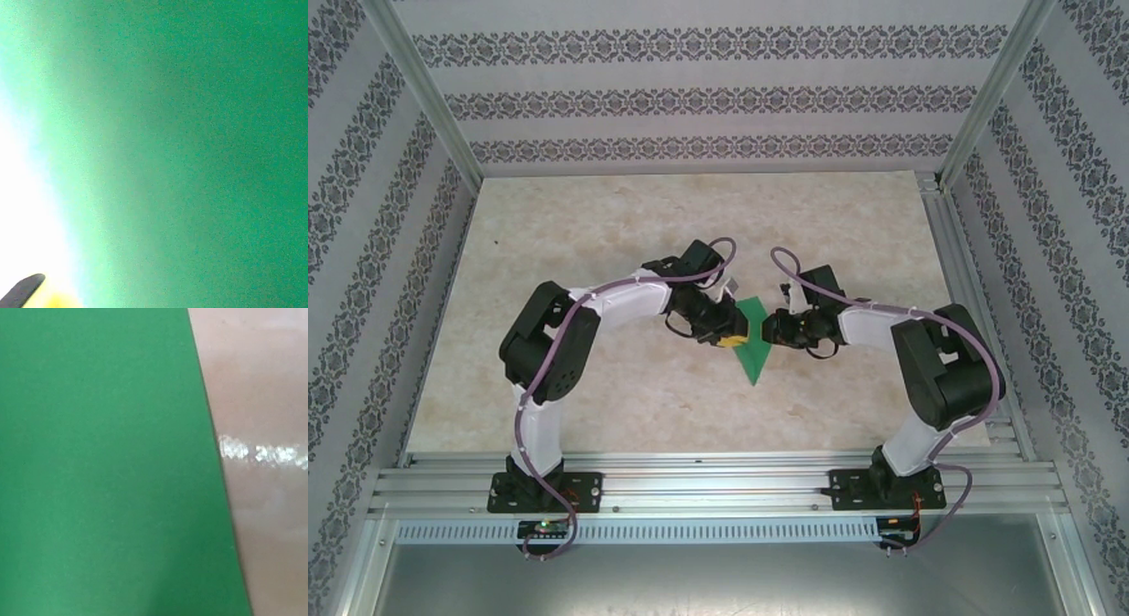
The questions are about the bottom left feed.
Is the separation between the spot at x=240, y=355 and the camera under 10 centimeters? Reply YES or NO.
YES.
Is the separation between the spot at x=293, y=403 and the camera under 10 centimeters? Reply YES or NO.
YES.
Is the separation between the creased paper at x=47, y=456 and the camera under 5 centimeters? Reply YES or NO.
NO.
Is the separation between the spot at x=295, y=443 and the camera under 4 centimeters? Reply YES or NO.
NO.
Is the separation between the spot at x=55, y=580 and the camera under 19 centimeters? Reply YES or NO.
YES.
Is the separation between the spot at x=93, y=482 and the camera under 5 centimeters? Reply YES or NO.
NO.
